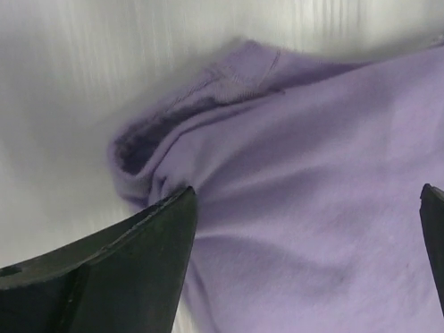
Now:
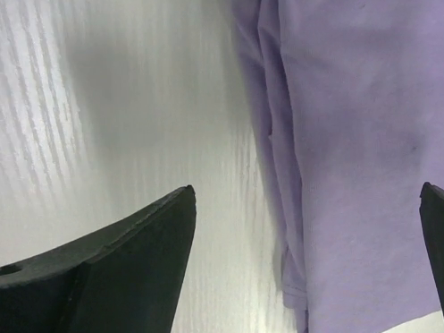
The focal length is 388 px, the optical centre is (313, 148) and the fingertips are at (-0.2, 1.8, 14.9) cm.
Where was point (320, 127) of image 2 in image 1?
[235, 290]
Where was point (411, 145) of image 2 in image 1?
[338, 277]
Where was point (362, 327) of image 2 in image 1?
out of view
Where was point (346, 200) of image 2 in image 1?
out of view
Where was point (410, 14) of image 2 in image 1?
[319, 155]
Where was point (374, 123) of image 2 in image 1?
[295, 267]
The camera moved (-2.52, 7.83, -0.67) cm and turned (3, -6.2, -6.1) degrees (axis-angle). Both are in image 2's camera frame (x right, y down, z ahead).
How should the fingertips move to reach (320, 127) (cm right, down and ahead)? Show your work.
Match in image 1: (235, 290)
Lens distortion: small
With the camera's turn undone = (235, 290) rotated by (-3, 6.2, 6.1) degrees = (261, 304)
Parallax in y = 304 - 127 = 177 px
Pixels from centre = 304 - 148 = 156 px
Depth = (focal length * move down - pixels from centre * move ahead) / parallax = (388 * 7.83 - 156 * (-0.67)) / 177 = (3038.04 - (-104.52)) / 177 = 3142.56 / 177 = 17.8 cm
Right of the camera = (x - centre x) * depth / focal length = (320 - 313) * 17.8 / 388 = 0.3 cm
Down from the camera = (y - centre y) * depth / focal length = (127 - 148) * 17.8 / 388 = -1.0 cm
From the fingertips = (right, down, depth) - fingertips = (0.3, -1.0, 17.8) - (-0.2, 1.8, 14.9) = (0.5, -2.8, 2.9) cm
Would the fingertips close on that exact spot? no
